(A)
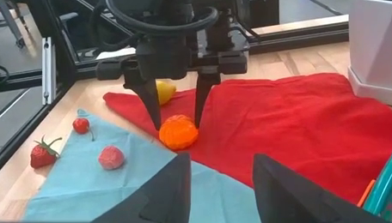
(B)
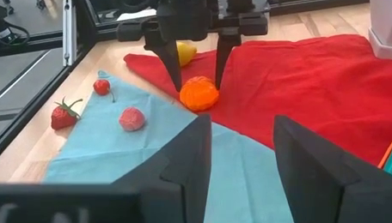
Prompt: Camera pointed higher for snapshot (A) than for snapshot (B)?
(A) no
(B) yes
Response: (B) yes

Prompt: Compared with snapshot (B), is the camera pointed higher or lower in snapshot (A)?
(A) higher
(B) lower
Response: (A) higher

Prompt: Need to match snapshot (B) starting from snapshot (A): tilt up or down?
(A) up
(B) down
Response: (B) down

